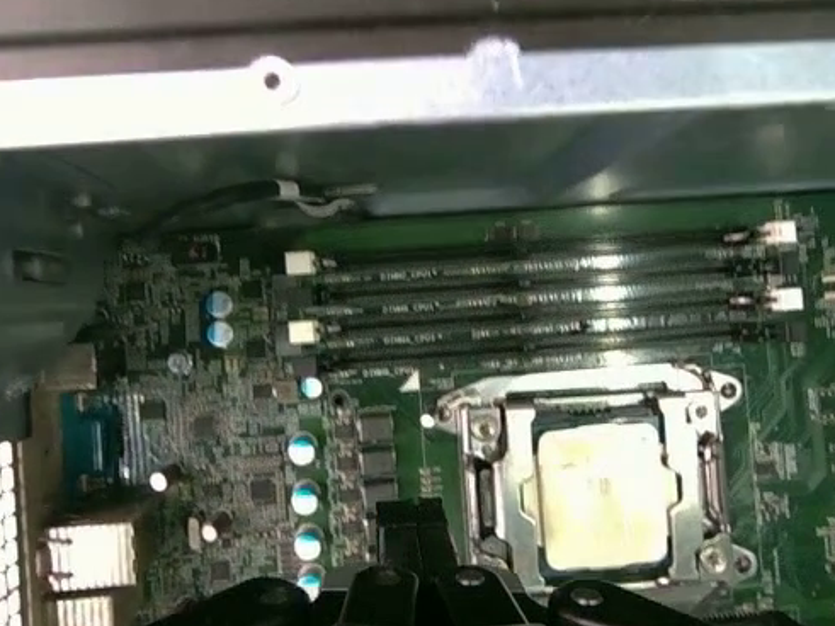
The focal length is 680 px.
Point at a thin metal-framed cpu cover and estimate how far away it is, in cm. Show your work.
Position in the image: (597, 400)
Edges: (464, 500), (723, 482)
Apparent size = √((723 − 464)² + (500 − 482)²) = 260 px
Actual size ≈ 8.2 cm
Distance = focal length × actual size ÷ apparent size = 680 × 8.2 ÷ 260 = 21.4 cm
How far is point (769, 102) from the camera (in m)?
0.07
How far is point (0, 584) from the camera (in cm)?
16.4
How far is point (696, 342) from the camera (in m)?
0.22
